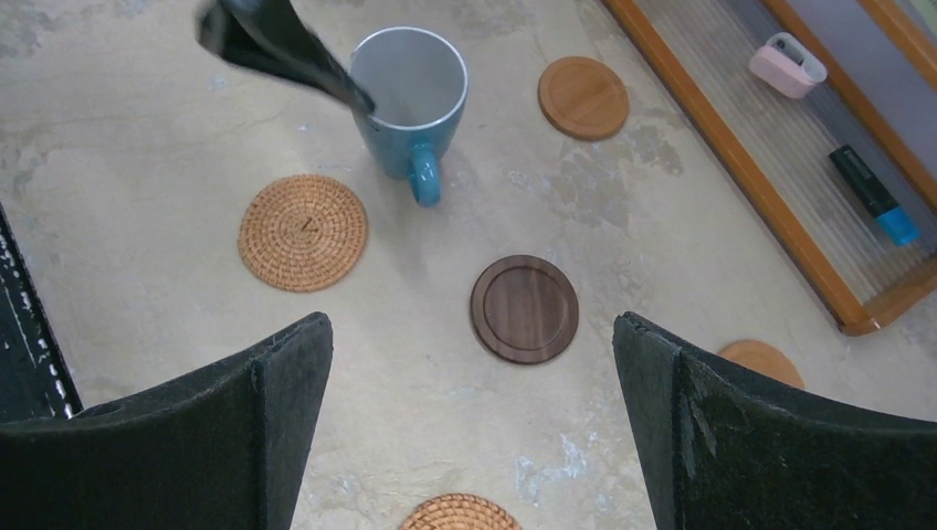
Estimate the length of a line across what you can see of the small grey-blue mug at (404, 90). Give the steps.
Real size ≈ 10.5 cm
Opposite edges: (384, 171), (421, 29)
Apparent size = √((421 - 384)² + (171 - 29)²) = 147 px
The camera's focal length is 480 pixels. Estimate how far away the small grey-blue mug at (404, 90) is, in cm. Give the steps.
Depth = focal length · real size / apparent size = 480 · 10.5 / 147 = 34.3 cm
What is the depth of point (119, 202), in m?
0.370
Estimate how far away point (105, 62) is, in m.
0.402
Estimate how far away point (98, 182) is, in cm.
37.3
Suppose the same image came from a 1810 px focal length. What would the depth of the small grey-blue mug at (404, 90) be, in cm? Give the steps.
Depth = focal length · real size / apparent size = 1810 · 10.5 / 147 = 129.3 cm
